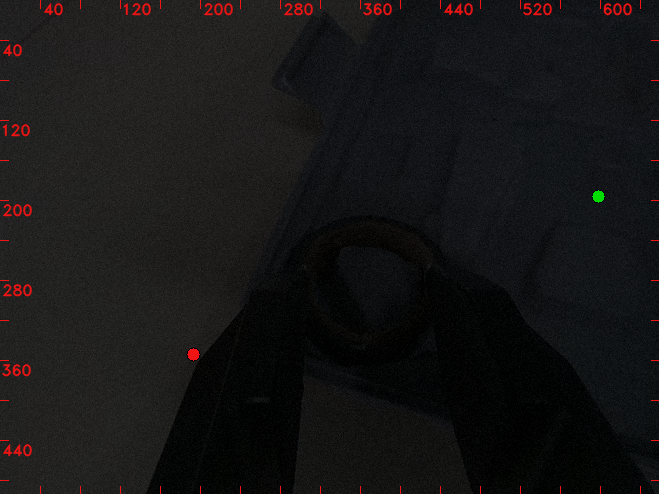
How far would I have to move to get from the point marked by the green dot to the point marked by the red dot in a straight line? 13.4 centimeters
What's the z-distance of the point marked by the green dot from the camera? 12.7 centimeters
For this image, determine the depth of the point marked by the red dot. 11.4 centimeters
